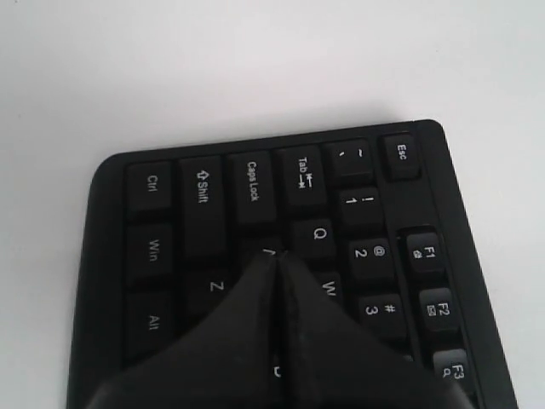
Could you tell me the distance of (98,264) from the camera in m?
0.147

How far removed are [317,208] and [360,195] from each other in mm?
16

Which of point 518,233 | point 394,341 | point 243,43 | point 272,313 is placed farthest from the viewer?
point 243,43

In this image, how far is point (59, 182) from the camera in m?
0.172

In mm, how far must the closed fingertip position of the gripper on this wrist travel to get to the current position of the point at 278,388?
29

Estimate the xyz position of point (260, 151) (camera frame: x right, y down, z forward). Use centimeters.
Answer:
(-0.4, -1.4, 15.7)

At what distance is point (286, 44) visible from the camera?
197 mm

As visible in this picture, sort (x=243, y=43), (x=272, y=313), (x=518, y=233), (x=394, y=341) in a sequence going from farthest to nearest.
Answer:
(x=243, y=43) → (x=518, y=233) → (x=394, y=341) → (x=272, y=313)

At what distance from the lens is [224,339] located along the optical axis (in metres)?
0.071

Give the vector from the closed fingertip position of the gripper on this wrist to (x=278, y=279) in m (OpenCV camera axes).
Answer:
(0.000, -0.012, -0.021)

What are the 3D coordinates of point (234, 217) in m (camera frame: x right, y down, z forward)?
(-0.013, 0.011, 0.148)

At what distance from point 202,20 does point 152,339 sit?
14.4 centimetres

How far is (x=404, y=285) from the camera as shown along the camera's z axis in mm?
141

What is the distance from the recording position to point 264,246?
0.473 feet

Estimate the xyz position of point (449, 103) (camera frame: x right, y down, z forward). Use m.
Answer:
(0.079, -0.037, 0.187)

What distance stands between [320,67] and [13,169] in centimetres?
13.8

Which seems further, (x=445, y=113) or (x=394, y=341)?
(x=445, y=113)

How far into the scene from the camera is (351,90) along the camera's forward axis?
18.9 cm

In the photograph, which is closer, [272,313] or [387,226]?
[272,313]

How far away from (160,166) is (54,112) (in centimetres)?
6.4

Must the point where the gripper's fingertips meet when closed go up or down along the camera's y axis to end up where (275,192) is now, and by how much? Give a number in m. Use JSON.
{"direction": "up", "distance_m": 0.032}

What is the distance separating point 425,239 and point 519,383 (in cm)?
6.3

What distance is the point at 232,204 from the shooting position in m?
0.150

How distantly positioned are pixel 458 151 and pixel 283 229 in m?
0.088

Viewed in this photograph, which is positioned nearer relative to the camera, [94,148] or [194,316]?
[194,316]

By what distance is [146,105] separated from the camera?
185 mm

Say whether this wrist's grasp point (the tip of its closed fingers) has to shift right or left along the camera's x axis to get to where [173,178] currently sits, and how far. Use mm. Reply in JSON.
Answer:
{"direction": "left", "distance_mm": 38}
